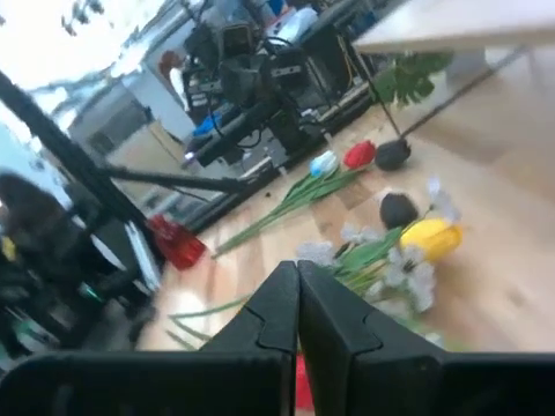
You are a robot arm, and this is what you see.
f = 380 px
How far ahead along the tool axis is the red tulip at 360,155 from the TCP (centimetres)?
About 41.3 centimetres, forward only.
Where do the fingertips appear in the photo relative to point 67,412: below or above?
The fingertips appear above point 67,412 in the photo.
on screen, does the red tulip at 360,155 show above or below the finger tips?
The red tulip at 360,155 appears above the finger tips in the picture.
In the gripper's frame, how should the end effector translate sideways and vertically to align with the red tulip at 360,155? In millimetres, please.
The gripper should go 126 millimetres right and 55 millimetres down.
